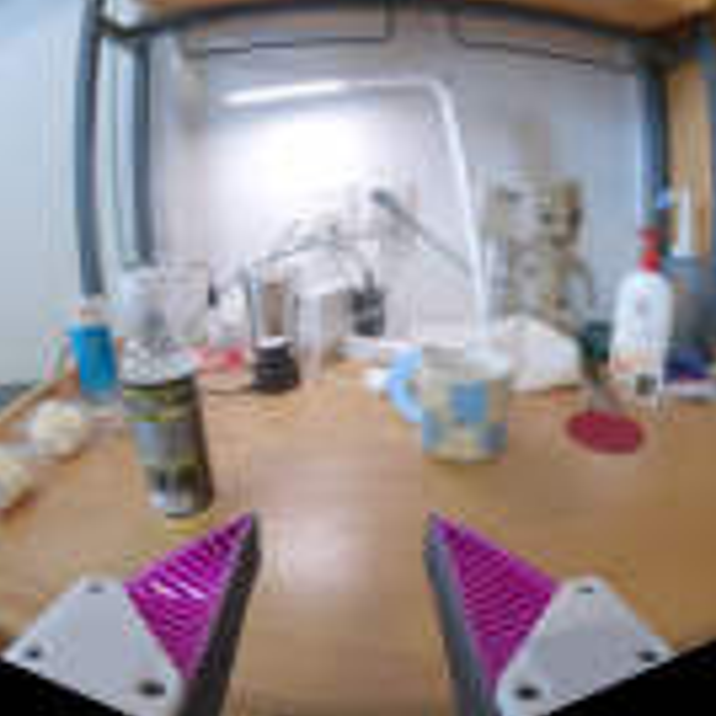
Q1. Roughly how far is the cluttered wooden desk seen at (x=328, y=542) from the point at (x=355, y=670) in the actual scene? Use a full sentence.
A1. The cluttered wooden desk seen at (x=328, y=542) and the point at (x=355, y=670) are 11.2 centimetres apart.

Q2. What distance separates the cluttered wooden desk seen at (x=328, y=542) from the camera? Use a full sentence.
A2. Looking through the camera, the cluttered wooden desk seen at (x=328, y=542) is about 31.1 centimetres away.

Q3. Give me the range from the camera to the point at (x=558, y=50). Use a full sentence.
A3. The point at (x=558, y=50) is at a depth of 59.2 centimetres.

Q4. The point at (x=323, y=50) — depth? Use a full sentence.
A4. The distance between the lens and the point at (x=323, y=50) is 61.9 centimetres.

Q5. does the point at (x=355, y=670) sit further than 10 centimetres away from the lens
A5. Yep

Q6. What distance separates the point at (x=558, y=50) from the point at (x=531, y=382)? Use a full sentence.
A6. The distance from the point at (x=558, y=50) to the point at (x=531, y=382) is 54.9 centimetres.

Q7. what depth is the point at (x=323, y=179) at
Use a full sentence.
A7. Looking through the camera, the point at (x=323, y=179) is about 68.7 centimetres away.

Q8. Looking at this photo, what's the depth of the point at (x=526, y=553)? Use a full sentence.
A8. The camera is separated from the point at (x=526, y=553) by 28.8 centimetres.

